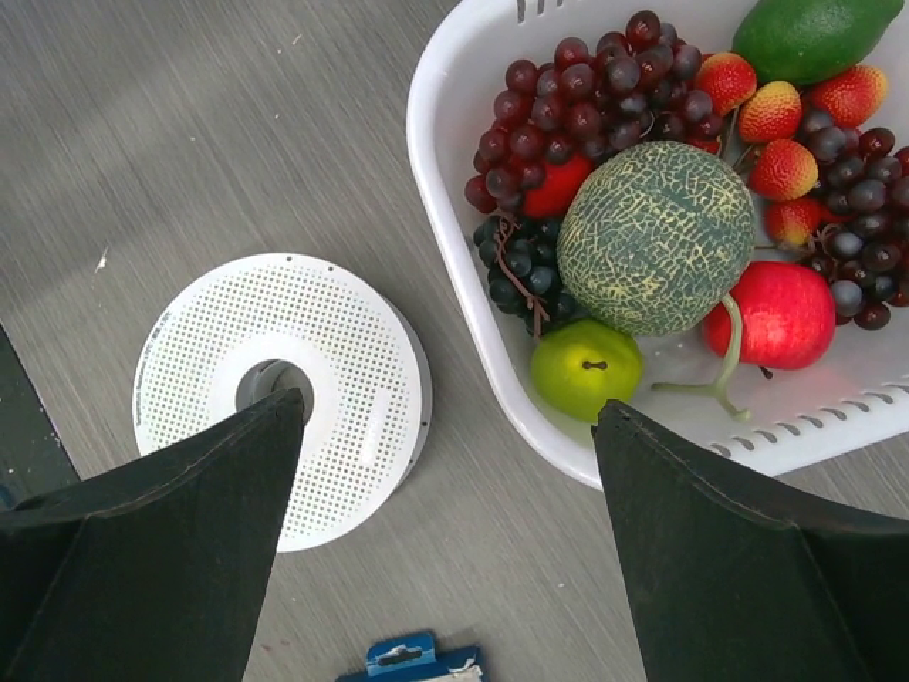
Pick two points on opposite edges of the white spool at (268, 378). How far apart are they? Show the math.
Physical size ≈ 20.0 cm
Edges: (168, 306), (406, 477)
Size in the image = sqrt((406 - 168)^2 + (477 - 306)^2) = 293 px
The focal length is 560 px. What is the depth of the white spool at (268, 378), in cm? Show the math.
Depth = focal length * physical size / size in the image = 560 * 20.0 / 293 = 38.2 cm
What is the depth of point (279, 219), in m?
0.447
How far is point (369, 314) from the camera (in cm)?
36.9
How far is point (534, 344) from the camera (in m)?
0.397
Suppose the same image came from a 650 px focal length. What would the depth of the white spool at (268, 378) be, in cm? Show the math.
Depth = focal length * physical size / size in the image = 650 * 20.0 / 293 = 44.4 cm
